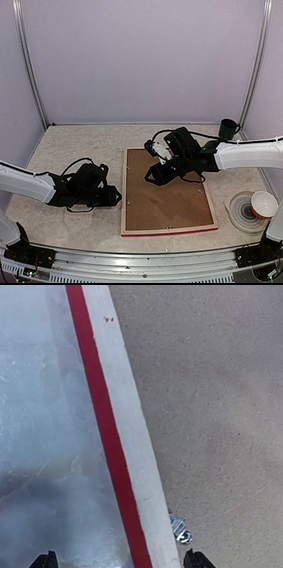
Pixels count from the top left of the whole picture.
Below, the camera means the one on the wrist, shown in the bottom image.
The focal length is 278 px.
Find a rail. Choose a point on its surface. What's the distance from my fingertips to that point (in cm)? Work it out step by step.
Where the fingertips would meet: at (120, 566), depth ≈ 9.4 cm
Rail: at (128, 421), depth ≈ 13.2 cm
Forward = object depth - fingertip depth = 13.2 - 9.4 = 3.8 cm
Right of the fingertips ≈ 0.4 cm
Down from the fingertips ≈ -5.5 cm
Distance = sqrt(forward^2 + right^2 + down^2) = sqrt(3.8^2 + 0.4^2 + (-5.5)^2) = 6.7 cm
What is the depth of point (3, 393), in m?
0.12
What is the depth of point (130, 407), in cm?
13.5
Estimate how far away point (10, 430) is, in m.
0.12
